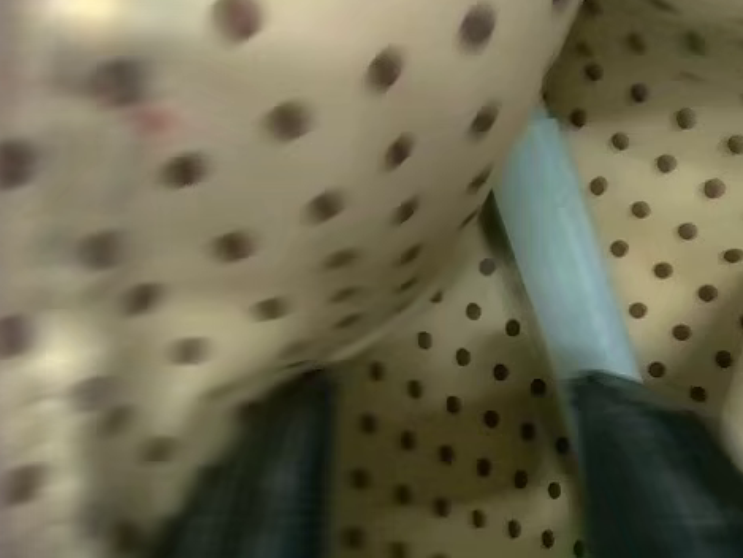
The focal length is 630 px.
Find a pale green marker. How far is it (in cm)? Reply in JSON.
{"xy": [560, 279], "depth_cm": 10.8}
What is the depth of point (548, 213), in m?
0.107
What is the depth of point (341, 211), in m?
0.073
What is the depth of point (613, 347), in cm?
10.7
